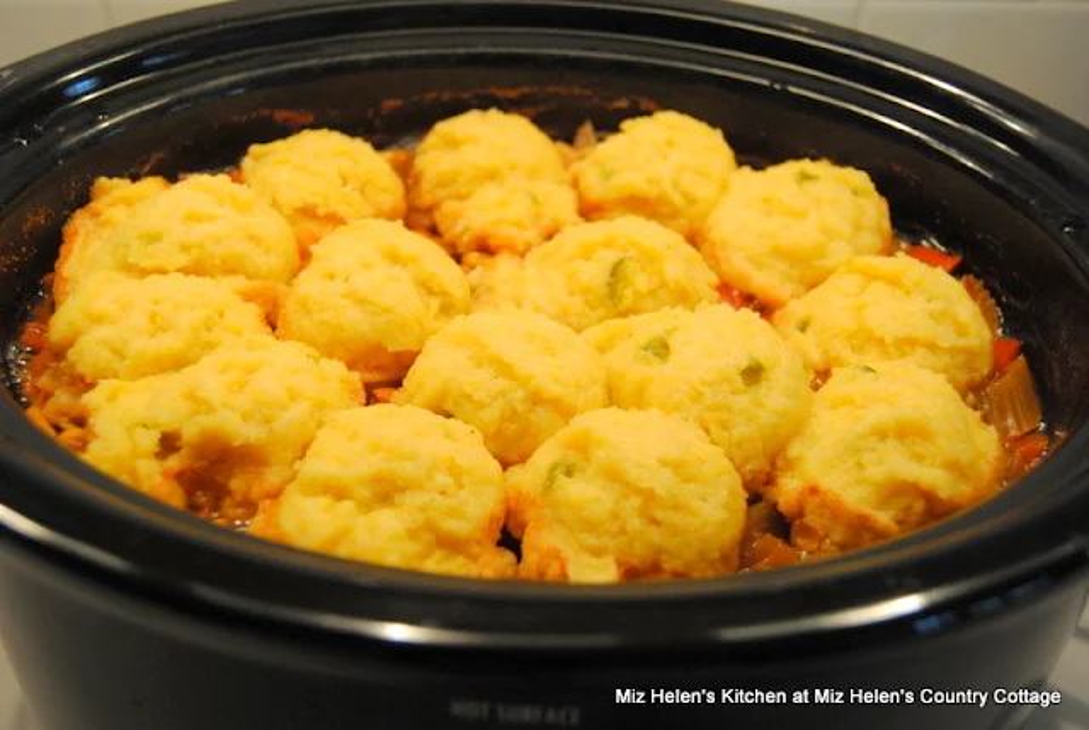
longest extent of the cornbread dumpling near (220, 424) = 2.6 inches
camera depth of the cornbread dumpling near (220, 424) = 15.1 inches
